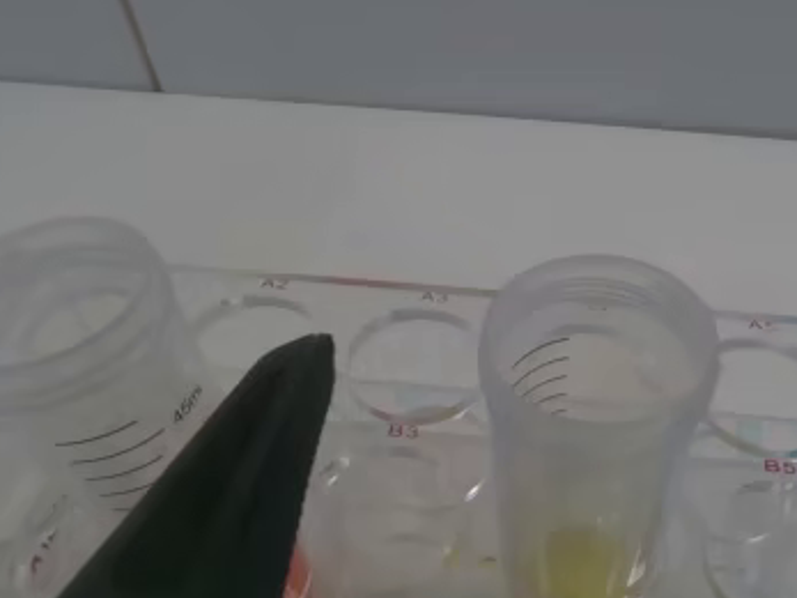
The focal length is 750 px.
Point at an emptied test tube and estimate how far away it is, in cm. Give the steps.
Location: (51, 332)
Edges: (7, 425), (161, 257)
Apparent size = √((161 - 7)² + (425 - 257)²) = 228 px
Real size ≈ 3.0 cm
Distance from the camera = focal length · real size / apparent size = 750 · 3.0 / 228 = 9.9 cm
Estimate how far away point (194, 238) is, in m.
0.288
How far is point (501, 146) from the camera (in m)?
0.322
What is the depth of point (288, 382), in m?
0.103
